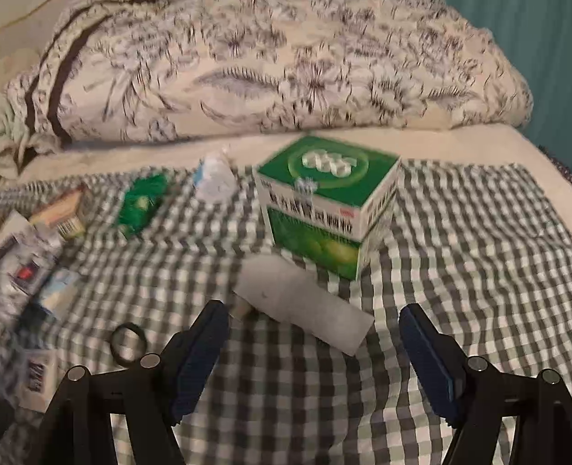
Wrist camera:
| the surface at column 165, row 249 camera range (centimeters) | 25.9 |
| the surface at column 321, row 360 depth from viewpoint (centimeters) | 18.0 |
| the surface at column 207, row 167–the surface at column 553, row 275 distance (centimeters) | 38.5 |
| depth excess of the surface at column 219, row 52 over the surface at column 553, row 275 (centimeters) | 15.6 |
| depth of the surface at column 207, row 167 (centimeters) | 28.6 |
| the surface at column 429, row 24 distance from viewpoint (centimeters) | 37.8 |
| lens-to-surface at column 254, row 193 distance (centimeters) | 31.1 |
